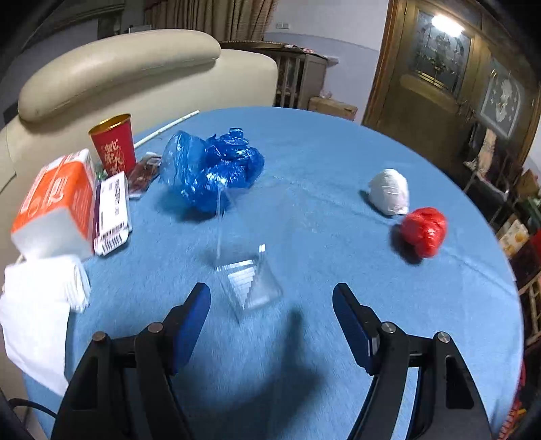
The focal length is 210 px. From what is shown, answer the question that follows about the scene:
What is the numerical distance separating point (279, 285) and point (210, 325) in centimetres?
6.1

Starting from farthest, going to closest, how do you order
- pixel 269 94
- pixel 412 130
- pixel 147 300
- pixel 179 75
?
1. pixel 412 130
2. pixel 269 94
3. pixel 179 75
4. pixel 147 300

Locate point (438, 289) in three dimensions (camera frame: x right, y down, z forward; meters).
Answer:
(0.183, 0.063, 0.162)

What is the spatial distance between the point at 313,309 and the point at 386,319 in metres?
0.066

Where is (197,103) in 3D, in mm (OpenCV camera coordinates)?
(-185, -330, 434)

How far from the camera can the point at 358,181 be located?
276 mm

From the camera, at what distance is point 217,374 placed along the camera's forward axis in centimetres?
10.8

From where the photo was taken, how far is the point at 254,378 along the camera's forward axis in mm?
109

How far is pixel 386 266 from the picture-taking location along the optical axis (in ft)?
0.587

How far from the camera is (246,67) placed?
50.3 cm

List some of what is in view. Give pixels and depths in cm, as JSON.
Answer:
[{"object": "blue-clothed worktop", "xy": [338, 162], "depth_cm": 30.8}]

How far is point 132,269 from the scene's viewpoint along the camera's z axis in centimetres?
15.0

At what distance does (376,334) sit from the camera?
0.067 meters

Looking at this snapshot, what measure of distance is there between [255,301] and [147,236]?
12.0 centimetres

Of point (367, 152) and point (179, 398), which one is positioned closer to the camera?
point (179, 398)

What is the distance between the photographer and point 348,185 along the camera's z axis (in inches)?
10.42

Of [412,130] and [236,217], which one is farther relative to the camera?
[412,130]

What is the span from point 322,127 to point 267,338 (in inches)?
17.55
